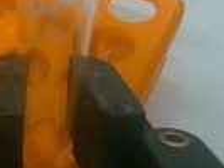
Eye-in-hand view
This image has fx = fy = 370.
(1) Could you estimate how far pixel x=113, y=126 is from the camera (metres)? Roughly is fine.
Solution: 0.08 metres.
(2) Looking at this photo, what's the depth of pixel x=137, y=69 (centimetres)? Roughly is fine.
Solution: 13 centimetres.
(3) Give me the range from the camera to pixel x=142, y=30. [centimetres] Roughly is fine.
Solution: 14 centimetres.
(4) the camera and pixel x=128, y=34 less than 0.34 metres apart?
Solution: Yep.
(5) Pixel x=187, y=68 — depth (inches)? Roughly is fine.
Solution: 8 inches.
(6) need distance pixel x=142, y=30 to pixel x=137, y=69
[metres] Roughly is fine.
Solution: 0.02 metres.
